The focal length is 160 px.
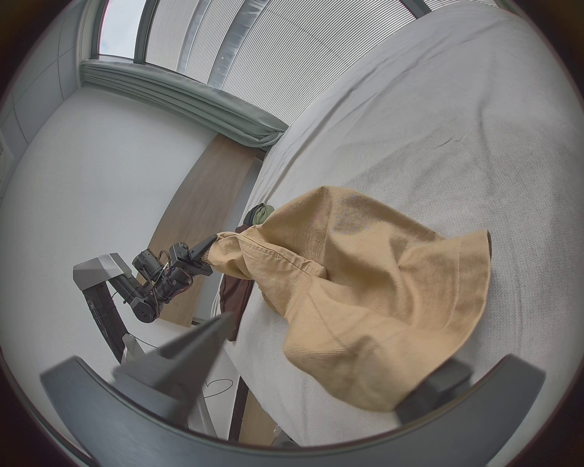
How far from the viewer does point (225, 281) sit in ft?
1.878

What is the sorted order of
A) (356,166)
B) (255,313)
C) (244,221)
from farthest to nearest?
1. (244,221)
2. (255,313)
3. (356,166)

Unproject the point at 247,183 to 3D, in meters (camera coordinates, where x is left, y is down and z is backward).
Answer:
(0.355, -0.395, -1.191)

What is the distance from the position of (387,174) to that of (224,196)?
3.517 feet

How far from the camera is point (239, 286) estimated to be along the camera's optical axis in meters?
0.509

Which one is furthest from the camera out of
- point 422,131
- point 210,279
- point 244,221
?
point 210,279

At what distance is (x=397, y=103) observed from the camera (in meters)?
0.228

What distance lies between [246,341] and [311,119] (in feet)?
3.110

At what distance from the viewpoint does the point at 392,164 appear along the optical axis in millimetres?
207

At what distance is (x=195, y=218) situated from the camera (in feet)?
3.015

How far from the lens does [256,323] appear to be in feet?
1.196

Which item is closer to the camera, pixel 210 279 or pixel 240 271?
pixel 240 271

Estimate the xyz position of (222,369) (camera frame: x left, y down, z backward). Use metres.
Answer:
(0.427, 0.833, -0.729)

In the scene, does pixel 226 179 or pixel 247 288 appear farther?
pixel 226 179

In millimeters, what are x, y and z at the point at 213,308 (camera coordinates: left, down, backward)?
(441, 417, -773)

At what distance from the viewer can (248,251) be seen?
0.254 m

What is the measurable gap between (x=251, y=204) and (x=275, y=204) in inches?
15.86

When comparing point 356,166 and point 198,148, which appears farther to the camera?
point 198,148

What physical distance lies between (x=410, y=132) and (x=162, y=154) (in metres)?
1.428

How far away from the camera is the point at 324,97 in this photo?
695mm

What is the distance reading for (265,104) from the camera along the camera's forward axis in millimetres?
1022

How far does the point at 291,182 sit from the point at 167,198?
0.898 metres

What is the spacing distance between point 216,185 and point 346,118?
38.22 inches
